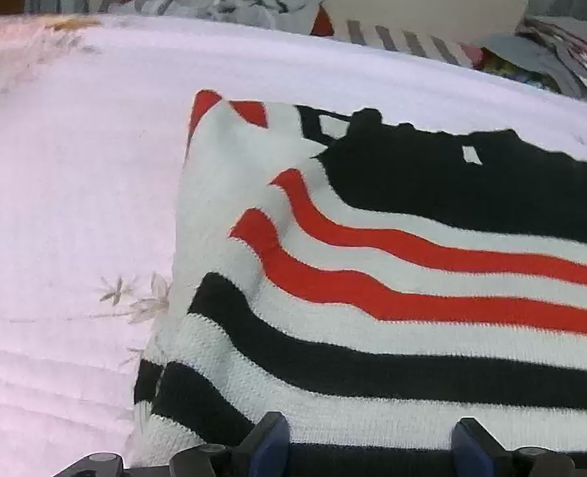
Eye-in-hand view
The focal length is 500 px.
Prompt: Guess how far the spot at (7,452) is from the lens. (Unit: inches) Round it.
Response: 5

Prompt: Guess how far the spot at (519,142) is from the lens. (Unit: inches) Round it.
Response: 13

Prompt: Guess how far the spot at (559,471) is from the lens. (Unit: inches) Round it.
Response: 3

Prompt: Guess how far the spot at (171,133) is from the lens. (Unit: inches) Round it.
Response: 11

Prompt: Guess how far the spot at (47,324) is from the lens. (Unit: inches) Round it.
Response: 7

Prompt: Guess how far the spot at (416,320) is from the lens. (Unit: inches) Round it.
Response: 7

